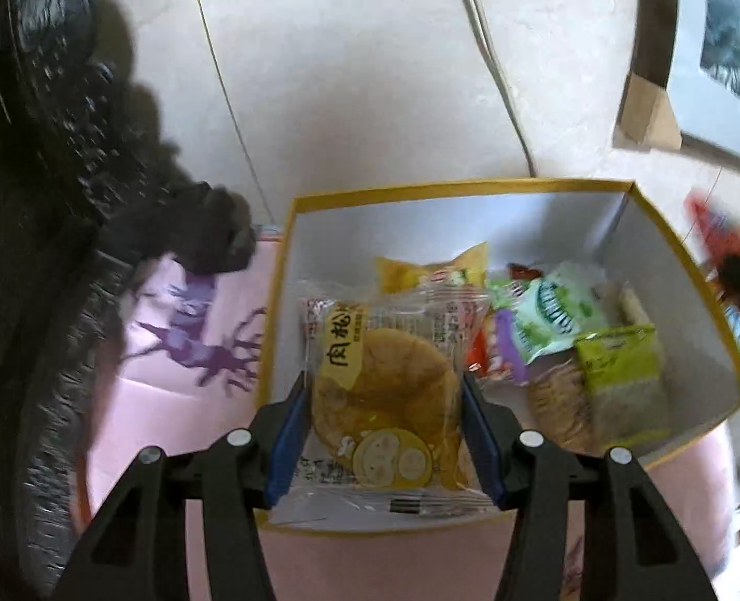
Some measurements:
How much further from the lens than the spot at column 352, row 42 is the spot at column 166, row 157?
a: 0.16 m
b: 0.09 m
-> b
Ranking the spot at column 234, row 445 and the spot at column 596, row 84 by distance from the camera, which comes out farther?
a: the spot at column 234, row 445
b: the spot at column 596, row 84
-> b
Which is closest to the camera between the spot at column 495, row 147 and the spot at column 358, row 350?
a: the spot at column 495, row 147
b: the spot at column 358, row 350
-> b
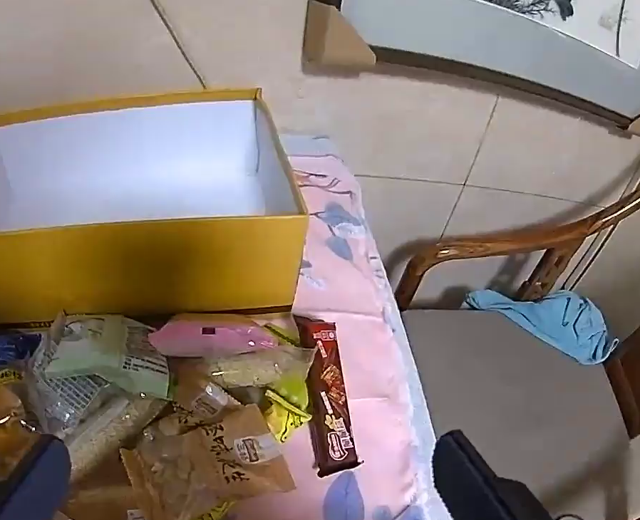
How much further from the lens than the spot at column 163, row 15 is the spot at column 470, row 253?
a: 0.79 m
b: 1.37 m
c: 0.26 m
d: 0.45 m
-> c
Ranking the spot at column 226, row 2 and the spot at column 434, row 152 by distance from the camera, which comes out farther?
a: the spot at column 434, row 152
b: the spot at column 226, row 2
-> a
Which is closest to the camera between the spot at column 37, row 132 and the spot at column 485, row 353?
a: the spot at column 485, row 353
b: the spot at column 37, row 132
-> b
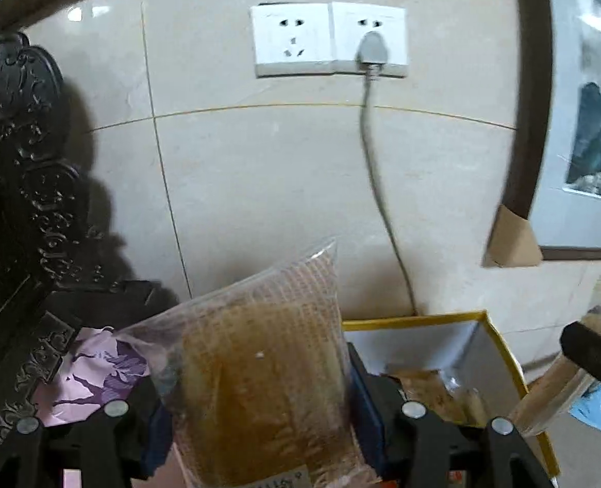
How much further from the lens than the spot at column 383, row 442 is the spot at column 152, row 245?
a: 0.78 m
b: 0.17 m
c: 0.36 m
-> c
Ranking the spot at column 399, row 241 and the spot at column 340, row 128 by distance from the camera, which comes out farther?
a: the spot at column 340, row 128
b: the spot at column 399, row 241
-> b
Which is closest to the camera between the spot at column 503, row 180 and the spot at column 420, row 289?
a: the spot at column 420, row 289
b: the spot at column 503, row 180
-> b
